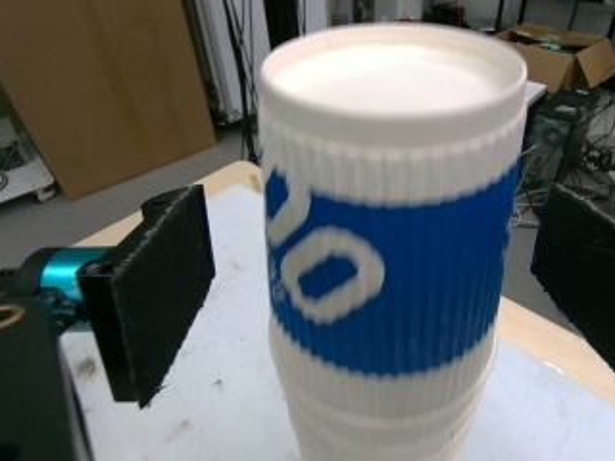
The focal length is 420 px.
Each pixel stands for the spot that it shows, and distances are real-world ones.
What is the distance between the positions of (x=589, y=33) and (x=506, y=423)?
9.469 ft

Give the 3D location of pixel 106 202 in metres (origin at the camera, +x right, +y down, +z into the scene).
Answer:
(-0.889, -0.124, 1.922)

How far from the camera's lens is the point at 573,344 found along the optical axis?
0.444 meters

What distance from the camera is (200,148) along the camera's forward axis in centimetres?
219.2

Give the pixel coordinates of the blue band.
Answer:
(385, 279)

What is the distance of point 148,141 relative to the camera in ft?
6.610

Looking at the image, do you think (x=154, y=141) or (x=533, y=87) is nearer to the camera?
(x=533, y=87)

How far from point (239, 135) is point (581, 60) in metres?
1.825

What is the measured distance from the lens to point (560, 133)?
1469mm

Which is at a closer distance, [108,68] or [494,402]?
[494,402]

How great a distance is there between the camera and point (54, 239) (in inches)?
68.95

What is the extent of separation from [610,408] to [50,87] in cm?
198.4

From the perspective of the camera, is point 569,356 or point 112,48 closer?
point 569,356

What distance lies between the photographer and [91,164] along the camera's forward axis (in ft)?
6.308

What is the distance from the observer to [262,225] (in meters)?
0.652

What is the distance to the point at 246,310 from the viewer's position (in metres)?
0.525

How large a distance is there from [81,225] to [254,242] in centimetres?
146.2

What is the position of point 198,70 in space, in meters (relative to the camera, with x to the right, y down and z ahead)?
(-0.506, -0.754, 1.998)
